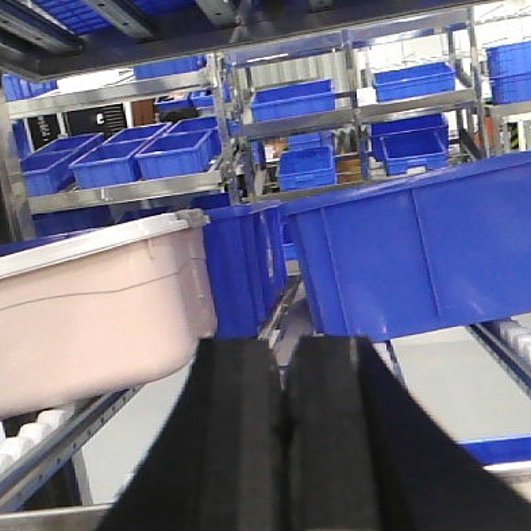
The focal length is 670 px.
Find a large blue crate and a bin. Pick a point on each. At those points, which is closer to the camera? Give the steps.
Large blue crate: pixel (492, 235), depth ≈ 68.8 cm
Bin: pixel (46, 310), depth ≈ 60.0 cm
Depths: 60.0 < 68.8
Closer: bin
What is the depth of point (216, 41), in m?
1.16
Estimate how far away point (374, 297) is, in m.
0.71
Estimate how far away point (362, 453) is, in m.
0.09
